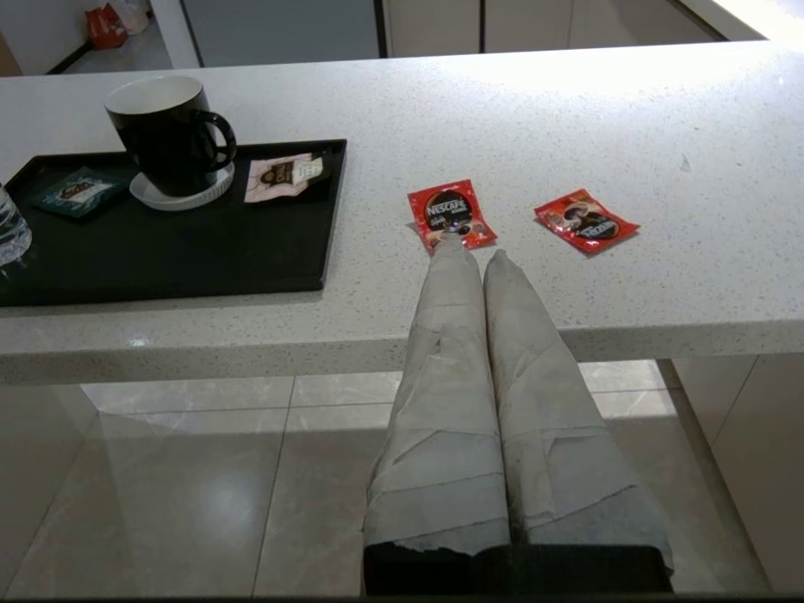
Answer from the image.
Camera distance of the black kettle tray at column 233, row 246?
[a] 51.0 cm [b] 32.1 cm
a
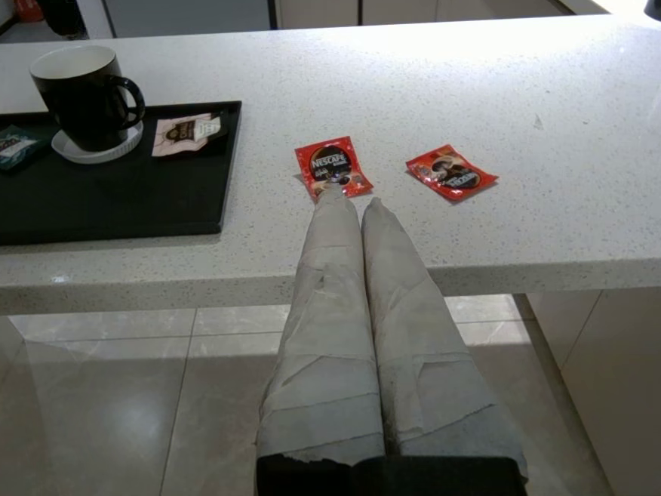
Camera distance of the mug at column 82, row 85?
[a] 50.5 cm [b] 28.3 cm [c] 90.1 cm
a
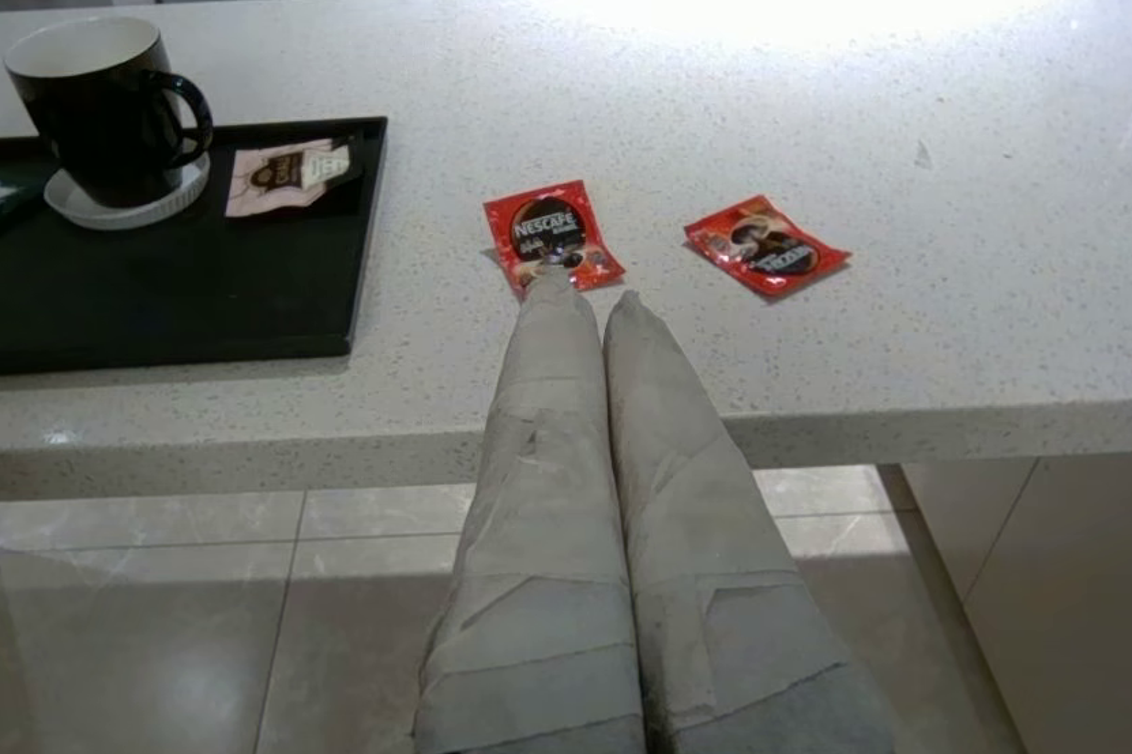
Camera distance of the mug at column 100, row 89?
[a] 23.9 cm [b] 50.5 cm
b
